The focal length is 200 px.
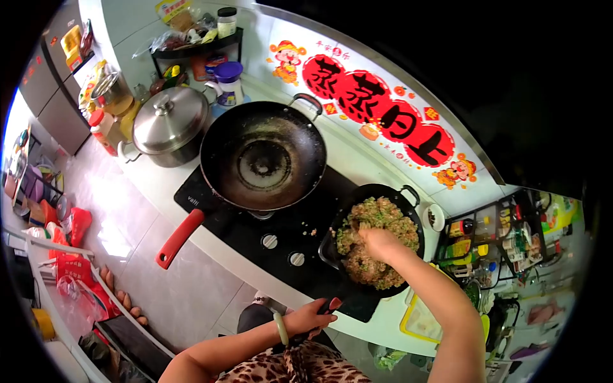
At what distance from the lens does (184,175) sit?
540 mm

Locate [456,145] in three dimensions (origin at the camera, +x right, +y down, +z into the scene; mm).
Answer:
(498, -141, 455)

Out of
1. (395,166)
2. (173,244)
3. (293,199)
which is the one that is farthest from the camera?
(395,166)

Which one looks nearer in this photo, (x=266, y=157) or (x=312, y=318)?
(x=312, y=318)

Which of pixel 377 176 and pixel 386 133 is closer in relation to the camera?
pixel 386 133

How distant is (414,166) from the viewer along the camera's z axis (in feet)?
2.08

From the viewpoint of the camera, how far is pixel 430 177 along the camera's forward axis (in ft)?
2.02

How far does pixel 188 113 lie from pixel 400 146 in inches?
26.69

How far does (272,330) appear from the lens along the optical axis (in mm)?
312

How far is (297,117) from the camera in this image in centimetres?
55.6

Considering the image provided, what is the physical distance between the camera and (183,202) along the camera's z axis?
0.52 meters

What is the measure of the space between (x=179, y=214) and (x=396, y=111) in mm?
732

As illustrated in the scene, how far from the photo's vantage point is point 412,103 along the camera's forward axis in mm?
452

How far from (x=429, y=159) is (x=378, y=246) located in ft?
1.33

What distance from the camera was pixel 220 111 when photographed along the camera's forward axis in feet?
2.08

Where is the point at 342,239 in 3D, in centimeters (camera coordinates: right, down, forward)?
(11.3, 12.6, 48.6)

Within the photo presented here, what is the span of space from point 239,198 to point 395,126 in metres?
0.52

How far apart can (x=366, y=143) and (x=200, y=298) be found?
4.521 ft

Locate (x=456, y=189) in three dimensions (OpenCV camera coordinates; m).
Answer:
(0.706, -0.004, 0.665)

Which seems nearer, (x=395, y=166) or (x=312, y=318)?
(x=312, y=318)

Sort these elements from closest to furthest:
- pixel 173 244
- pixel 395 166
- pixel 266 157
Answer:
pixel 173 244
pixel 266 157
pixel 395 166

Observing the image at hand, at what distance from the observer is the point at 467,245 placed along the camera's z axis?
1.662 feet

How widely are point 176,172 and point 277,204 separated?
34.5cm
